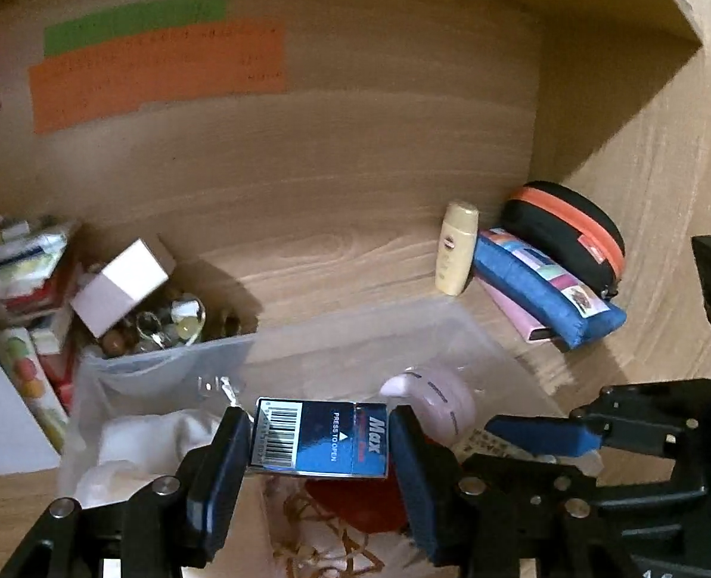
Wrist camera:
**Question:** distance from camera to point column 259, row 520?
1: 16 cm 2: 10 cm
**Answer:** 2

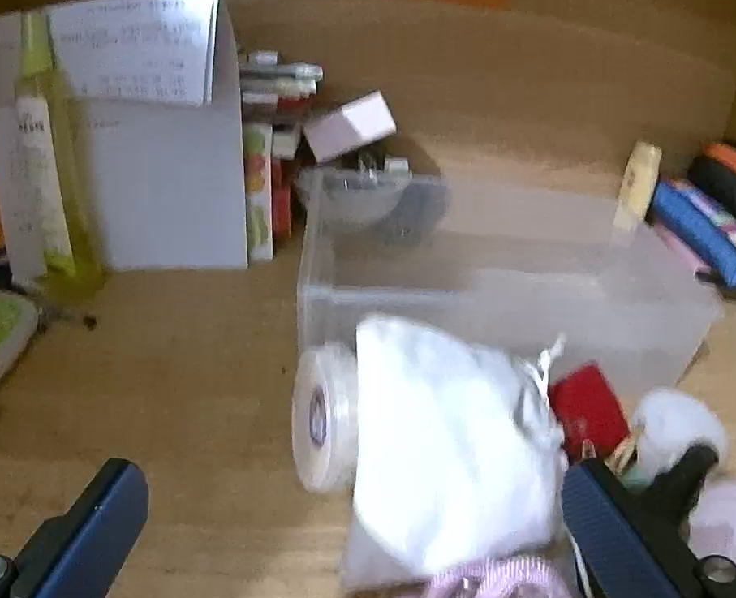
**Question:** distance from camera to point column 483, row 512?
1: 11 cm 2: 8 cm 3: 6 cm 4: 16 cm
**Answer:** 4

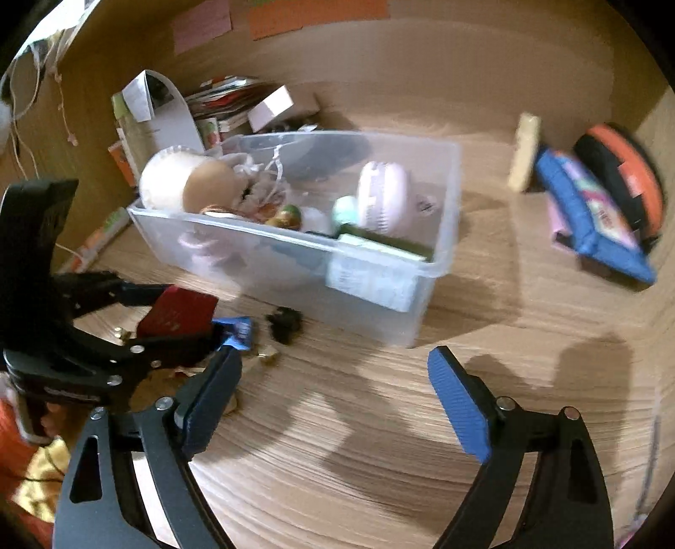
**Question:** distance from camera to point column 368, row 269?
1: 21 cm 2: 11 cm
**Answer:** 2

